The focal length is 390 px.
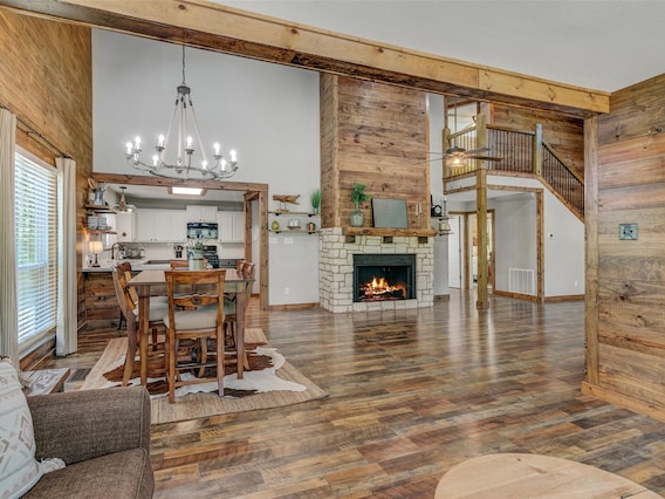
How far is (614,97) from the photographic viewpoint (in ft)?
9.62

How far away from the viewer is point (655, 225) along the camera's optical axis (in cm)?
266

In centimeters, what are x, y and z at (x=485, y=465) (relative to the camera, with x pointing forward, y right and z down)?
(137, 54, 76)

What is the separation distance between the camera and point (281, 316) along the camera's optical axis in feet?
21.0

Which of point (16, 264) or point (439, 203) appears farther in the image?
point (439, 203)

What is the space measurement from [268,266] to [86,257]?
2.77 meters

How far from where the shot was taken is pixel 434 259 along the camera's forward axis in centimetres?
850

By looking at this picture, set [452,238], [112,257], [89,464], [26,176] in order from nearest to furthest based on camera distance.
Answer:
[89,464] < [26,176] < [112,257] < [452,238]

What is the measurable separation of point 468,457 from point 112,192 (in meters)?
8.52

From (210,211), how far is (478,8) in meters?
8.73

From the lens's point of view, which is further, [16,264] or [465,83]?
[16,264]

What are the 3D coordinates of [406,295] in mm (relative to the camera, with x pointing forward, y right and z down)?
(7342, 1407, 872)

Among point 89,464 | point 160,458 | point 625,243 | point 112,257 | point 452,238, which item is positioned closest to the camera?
point 89,464

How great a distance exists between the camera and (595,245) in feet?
9.99

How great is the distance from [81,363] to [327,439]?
2982mm

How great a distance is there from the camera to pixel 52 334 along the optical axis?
430 cm

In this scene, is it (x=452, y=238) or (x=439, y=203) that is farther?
(x=452, y=238)

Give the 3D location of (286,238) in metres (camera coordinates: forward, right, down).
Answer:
(7.18, -0.84, -0.20)

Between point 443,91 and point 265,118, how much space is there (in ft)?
16.4

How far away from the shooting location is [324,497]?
1.81 m

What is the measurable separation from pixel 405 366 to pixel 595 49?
2859 millimetres

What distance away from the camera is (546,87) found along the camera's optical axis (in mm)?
2789

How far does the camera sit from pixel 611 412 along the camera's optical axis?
272cm
